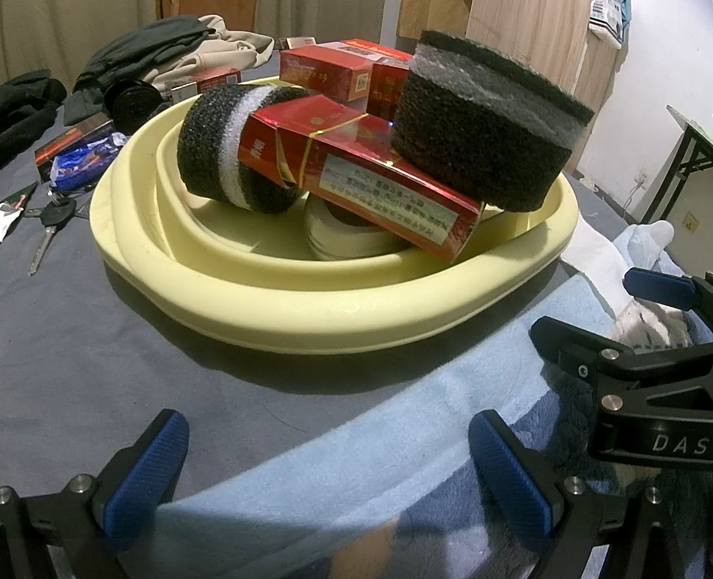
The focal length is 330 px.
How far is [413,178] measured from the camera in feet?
0.338

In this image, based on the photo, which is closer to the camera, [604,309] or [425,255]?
[425,255]

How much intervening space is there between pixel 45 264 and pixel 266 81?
8.13 inches

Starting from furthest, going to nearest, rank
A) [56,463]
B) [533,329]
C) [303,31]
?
[303,31]
[533,329]
[56,463]

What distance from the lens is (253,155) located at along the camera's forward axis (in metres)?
0.117

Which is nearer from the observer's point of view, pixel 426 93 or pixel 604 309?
pixel 426 93

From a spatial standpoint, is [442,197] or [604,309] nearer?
[442,197]

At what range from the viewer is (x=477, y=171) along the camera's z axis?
0.324ft

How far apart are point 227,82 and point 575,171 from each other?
1.915 meters

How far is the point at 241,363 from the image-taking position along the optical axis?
0.117 meters

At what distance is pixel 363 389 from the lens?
0.117m

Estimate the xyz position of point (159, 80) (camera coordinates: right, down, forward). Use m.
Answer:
(-0.226, -0.260, 0.293)

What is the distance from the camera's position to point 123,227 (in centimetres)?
11.0

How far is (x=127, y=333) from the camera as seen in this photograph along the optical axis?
11.8 centimetres

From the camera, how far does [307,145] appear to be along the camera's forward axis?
0.353 feet

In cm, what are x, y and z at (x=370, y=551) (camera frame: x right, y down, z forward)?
(0.6, 7.8, 7.8)

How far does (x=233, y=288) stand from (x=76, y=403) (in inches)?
3.48

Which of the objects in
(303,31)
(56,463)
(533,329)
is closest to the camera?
(56,463)

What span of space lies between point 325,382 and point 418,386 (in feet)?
0.111

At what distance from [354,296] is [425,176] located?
0.047 metres

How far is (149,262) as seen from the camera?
0.101 meters

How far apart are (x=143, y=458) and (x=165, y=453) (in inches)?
0.47

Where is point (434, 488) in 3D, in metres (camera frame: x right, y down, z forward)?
(0.027, 0.063, 0.093)
